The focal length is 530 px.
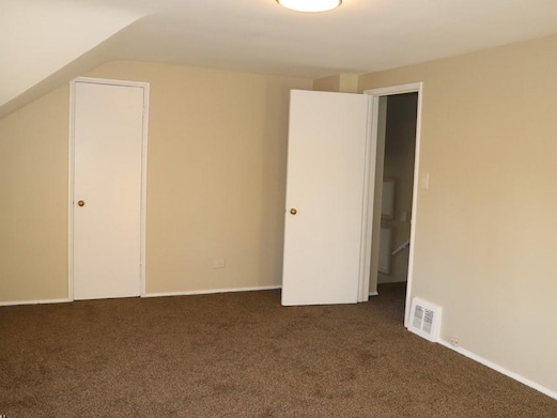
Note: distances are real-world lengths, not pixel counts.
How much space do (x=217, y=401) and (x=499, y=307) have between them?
1954mm

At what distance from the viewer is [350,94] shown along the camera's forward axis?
4.82 metres

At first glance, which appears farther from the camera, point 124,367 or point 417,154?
point 417,154

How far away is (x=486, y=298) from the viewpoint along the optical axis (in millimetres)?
3625

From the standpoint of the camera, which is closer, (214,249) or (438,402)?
(438,402)

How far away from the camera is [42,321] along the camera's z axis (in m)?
4.25

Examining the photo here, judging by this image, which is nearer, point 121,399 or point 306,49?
point 121,399

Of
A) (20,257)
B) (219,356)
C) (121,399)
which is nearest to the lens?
(121,399)

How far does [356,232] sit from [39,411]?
10.1 feet

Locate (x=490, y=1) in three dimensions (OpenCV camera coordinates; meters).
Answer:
(1.04, -1.02, 2.57)

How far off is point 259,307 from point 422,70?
2.51 m

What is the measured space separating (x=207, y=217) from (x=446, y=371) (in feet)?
8.85

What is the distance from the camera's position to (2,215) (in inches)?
178

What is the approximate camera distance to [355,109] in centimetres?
484

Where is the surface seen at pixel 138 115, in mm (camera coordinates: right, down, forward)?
(-1290, -858, 4875)

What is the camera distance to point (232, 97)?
5192 mm

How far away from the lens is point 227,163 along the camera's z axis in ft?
17.2

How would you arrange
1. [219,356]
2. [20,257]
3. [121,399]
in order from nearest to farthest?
[121,399], [219,356], [20,257]

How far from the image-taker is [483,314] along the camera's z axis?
12.0 feet

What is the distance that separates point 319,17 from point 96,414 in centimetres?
250

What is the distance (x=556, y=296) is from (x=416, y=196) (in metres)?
1.40

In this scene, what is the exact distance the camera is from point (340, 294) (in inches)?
198

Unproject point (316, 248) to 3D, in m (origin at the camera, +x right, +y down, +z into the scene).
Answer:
(0.36, 0.37, 4.93)
